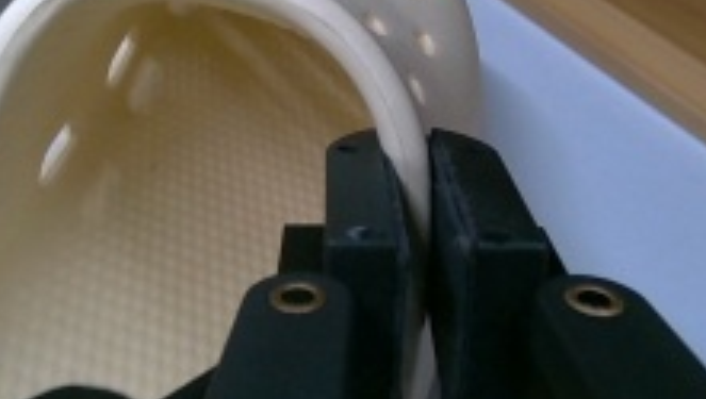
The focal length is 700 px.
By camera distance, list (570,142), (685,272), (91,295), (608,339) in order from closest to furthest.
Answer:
(608,339) → (91,295) → (685,272) → (570,142)

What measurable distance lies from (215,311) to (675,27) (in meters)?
0.187

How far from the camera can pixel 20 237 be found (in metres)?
0.153

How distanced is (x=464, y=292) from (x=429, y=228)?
0.017 m

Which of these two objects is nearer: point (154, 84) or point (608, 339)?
point (608, 339)

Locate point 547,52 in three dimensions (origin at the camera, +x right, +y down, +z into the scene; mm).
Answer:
(70, -53, 247)

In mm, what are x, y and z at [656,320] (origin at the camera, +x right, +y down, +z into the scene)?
(29, 11, 68)

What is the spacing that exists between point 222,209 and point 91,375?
0.050 m

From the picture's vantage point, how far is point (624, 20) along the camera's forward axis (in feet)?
0.801

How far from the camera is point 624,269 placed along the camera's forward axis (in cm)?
20.0

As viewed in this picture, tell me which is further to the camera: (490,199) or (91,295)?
(91,295)

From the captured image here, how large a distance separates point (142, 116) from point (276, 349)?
0.126 m

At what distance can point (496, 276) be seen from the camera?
2.98 inches

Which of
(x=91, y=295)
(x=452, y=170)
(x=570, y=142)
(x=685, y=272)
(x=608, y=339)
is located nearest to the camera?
(x=608, y=339)

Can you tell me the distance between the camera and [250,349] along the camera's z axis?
6.3cm

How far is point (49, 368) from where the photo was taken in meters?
0.154

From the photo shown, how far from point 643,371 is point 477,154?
4.1cm

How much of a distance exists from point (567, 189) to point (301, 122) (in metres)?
0.086

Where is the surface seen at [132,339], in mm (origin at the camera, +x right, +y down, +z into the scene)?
(-52, 33, 167)

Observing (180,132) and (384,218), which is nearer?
(384,218)

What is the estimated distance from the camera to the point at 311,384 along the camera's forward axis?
0.060 meters

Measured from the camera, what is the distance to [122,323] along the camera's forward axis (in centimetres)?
16.7

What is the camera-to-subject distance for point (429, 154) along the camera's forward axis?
3.90 inches
